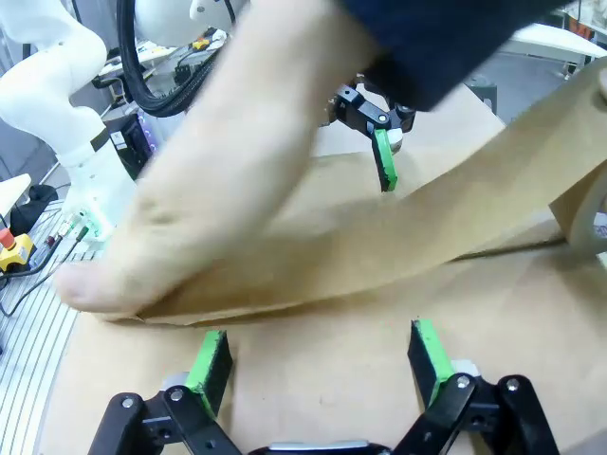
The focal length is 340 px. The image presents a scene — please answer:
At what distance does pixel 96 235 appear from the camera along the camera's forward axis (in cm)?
59.4

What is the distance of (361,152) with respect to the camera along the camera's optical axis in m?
0.449

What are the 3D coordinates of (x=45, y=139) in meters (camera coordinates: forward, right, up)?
(0.454, -0.450, 0.163)

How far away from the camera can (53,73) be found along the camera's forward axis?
1.300 feet

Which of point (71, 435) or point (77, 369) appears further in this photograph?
point (77, 369)

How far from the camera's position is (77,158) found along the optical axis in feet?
1.656

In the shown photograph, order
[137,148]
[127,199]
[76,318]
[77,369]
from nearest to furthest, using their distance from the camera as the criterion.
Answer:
[77,369] < [76,318] < [127,199] < [137,148]

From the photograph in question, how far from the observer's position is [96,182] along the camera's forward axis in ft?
1.807

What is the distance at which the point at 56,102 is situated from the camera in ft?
1.366

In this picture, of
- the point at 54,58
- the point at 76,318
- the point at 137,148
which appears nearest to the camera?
the point at 54,58

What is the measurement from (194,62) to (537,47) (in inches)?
64.03

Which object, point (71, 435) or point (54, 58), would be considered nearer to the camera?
point (71, 435)

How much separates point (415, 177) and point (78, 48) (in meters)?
0.585

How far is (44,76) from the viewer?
0.380m

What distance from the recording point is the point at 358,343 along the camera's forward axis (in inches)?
9.98

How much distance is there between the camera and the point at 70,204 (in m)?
0.567

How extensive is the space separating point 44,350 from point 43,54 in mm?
492

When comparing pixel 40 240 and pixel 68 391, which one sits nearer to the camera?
pixel 68 391

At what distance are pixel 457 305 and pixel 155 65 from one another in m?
2.015

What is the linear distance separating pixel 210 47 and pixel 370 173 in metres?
1.582

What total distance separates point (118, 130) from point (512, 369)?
6.491ft

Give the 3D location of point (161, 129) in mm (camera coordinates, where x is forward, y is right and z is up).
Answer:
(1952, -915, 658)

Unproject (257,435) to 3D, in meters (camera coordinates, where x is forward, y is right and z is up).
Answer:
(0.208, -0.035, -0.139)
